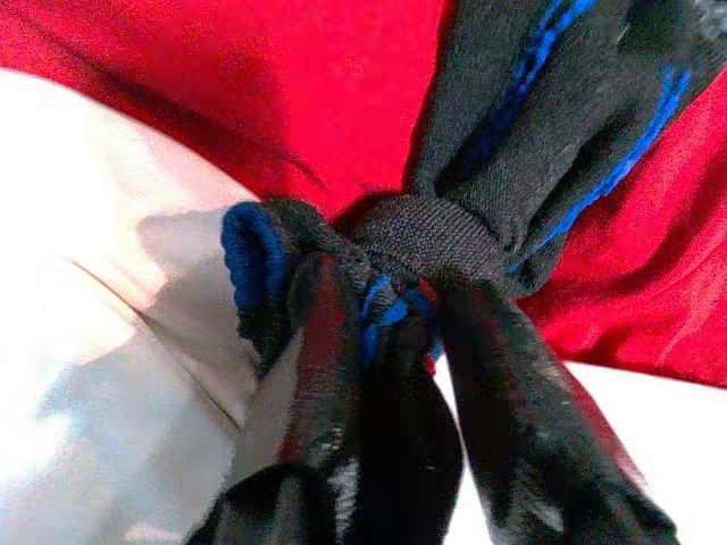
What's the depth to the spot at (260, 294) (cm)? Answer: I'd estimate 10.6 centimetres.
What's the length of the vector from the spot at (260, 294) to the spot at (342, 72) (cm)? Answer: They're about 5.7 centimetres apart.
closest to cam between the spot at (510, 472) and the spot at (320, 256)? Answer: The spot at (510, 472).
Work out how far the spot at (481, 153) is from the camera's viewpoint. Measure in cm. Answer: Its depth is about 11.8 centimetres.
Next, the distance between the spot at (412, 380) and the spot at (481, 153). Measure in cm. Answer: Roughly 6.3 centimetres in a straight line.
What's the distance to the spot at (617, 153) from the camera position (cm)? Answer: Somewhere near 11.4 centimetres.
